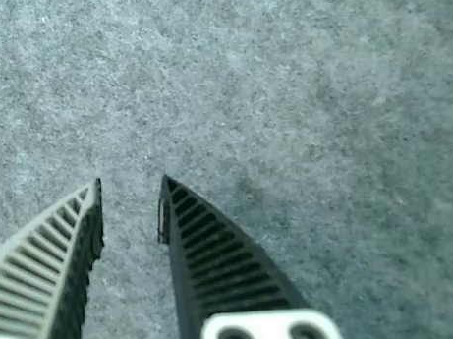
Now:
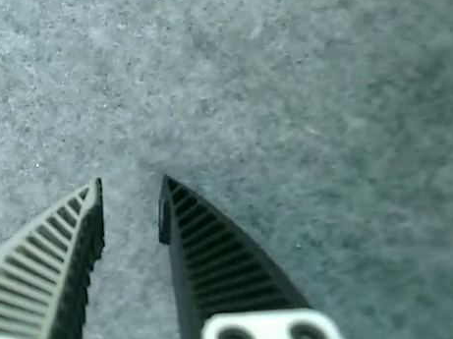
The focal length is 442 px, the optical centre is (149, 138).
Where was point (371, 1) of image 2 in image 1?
out of view
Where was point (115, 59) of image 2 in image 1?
[243, 84]
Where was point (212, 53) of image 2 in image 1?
[332, 105]
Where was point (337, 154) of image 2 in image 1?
[418, 227]
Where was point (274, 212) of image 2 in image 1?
[348, 262]
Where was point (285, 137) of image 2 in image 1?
[376, 198]
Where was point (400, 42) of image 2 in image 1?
out of view
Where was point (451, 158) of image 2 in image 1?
out of view
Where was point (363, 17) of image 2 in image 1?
out of view
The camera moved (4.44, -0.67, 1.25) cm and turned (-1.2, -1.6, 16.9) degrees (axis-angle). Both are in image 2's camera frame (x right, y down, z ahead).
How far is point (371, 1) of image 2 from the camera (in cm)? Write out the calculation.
Match in image 1: out of view, so can't triangulate
Depth ≈ 14.7 cm
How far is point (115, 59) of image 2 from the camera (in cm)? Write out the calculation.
Match in image 1: (243, 84)
Lens distortion: small
Corrected for the turn = (243, 84) rotated by (1.2, 1.6, -16.9) degrees = (235, 47)
Parallax in x = 235 - 115 = 120 px
Pixels from centre = 235 - 149 = 86 px
Depth = (focal length · move right - pixels from centre · move ahead) / parallax = (442 · 4.44 - 86 · 1.25) / 120 = (1962.48 - 107.5) / 120 = 1854.98 / 120 = 15.5 cm
